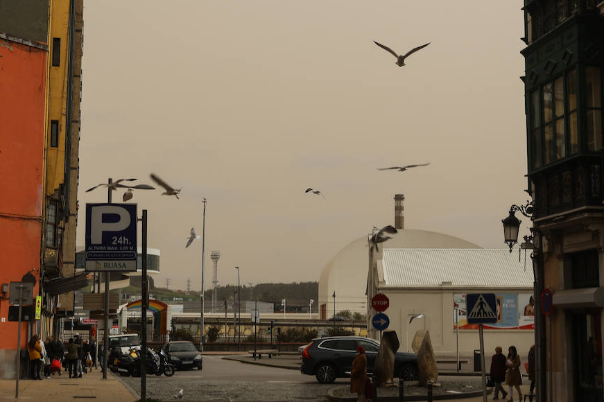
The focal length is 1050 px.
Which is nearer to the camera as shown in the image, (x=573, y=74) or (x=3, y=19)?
(x=573, y=74)

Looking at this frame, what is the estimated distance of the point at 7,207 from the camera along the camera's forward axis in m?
39.3

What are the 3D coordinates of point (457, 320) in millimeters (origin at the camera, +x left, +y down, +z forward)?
(-7743, 5956, 52216)

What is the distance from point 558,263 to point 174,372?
978 inches

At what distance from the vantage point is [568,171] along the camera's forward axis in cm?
2237

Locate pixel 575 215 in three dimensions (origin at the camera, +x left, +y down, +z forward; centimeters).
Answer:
(-568, 31, 2167)

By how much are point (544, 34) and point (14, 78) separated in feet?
77.0

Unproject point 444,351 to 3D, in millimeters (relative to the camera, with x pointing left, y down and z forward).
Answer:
(-8021, 8500, 59178)

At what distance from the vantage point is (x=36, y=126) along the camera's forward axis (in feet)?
134

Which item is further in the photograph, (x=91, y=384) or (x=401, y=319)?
(x=401, y=319)

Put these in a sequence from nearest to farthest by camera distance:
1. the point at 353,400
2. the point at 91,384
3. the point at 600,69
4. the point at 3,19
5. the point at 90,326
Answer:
the point at 600,69
the point at 353,400
the point at 91,384
the point at 3,19
the point at 90,326

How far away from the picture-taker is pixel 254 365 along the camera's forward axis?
2162 inches

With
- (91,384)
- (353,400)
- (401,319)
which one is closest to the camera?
(353,400)

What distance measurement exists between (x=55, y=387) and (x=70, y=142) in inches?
1459

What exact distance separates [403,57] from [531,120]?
354 centimetres

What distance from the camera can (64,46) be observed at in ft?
171

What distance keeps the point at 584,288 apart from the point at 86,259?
10.9 metres

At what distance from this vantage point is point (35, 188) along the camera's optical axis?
4015 cm

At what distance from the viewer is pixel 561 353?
23.1 metres

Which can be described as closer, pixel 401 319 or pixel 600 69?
pixel 600 69

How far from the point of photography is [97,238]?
1765 centimetres

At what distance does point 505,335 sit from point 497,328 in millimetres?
650

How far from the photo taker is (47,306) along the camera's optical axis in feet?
166
